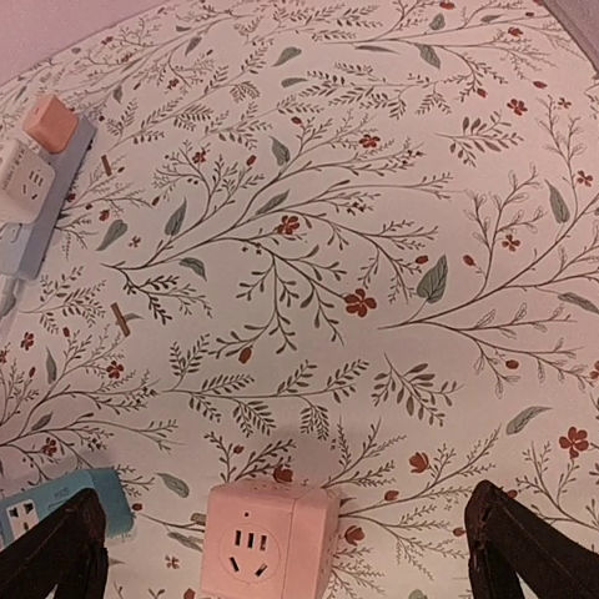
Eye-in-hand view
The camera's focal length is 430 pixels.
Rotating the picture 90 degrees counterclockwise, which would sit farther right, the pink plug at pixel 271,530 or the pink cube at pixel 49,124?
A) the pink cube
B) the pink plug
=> B) the pink plug
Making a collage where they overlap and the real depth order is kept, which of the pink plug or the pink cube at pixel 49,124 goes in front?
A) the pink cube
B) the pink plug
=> B) the pink plug
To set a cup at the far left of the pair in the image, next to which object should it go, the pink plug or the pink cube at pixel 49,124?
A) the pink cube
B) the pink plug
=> A) the pink cube
